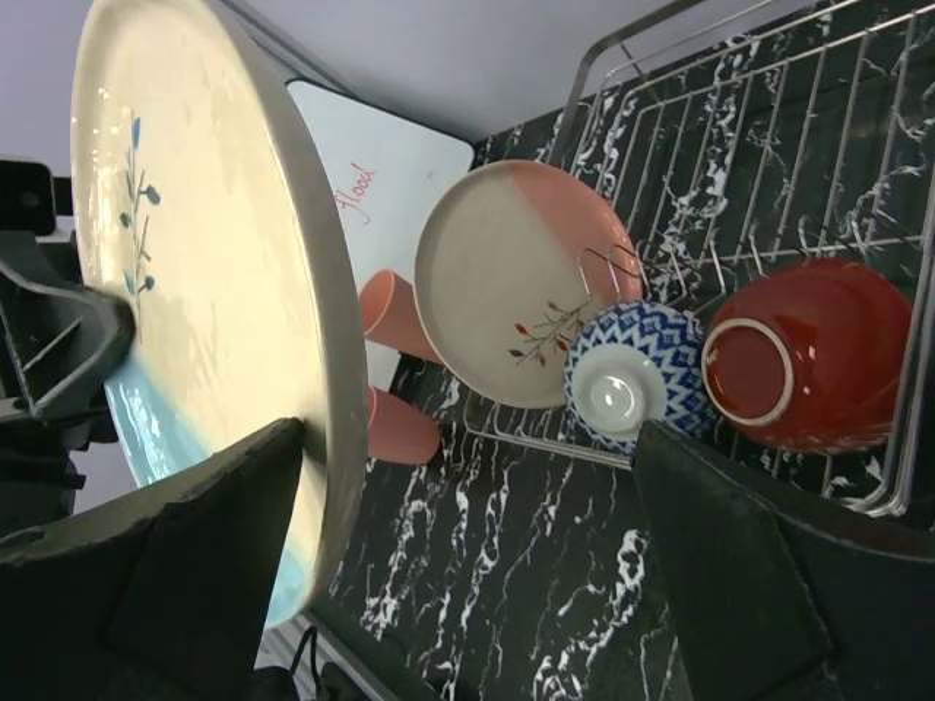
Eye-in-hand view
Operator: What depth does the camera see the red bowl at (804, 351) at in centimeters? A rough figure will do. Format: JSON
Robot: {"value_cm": 28}
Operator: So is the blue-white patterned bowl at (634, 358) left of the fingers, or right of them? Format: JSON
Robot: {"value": "right"}
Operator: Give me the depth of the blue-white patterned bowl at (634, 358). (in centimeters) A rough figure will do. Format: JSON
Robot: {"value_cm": 37}
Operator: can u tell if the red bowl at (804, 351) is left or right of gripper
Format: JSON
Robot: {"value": "right"}
